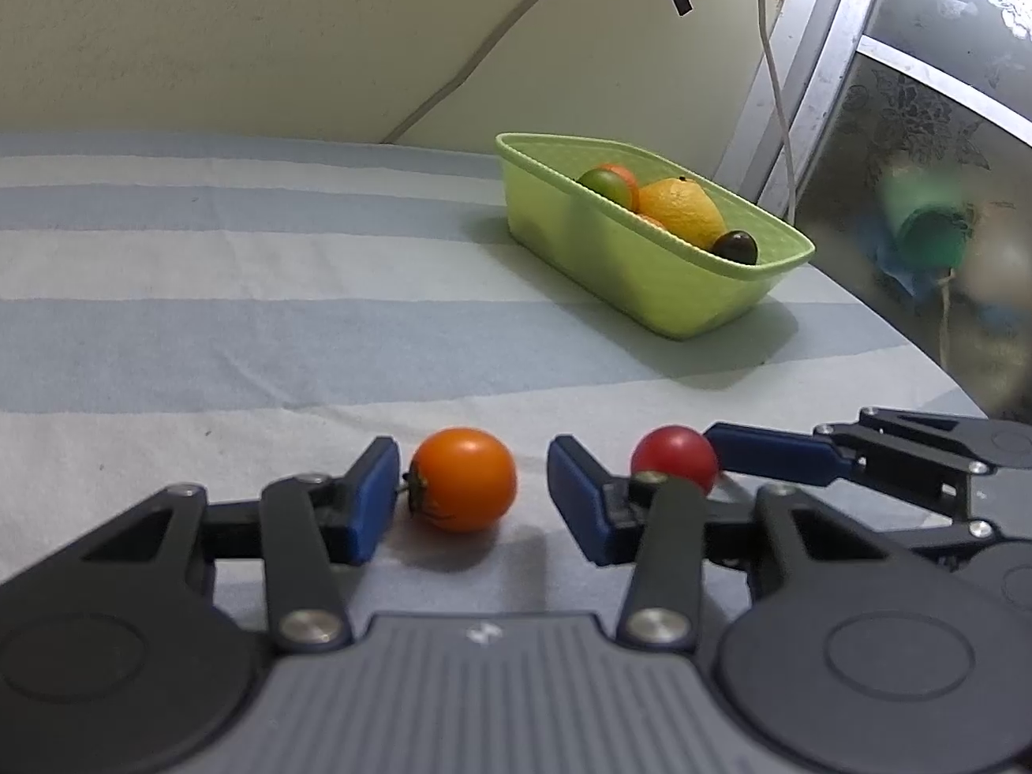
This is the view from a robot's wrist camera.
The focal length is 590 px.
Pulled directly away from the camera, would the yellow fruit near column 677, row 204 lead the way ahead of the orange tomato near column 462, row 479?
yes
Using the usual image convention with the origin at the top-left corner, which has a greater row index: the orange tomato near column 462, row 479 or the yellow fruit near column 677, row 204?
the orange tomato
Asked which side of the orange tomato near column 462, row 479 the yellow fruit near column 677, row 204 is on, which answer would be the truth, left or right?
right
Moving a pointer leftward across the image, is the yellow fruit near column 677, row 204 reached after the orange tomato near column 462, row 479?
no
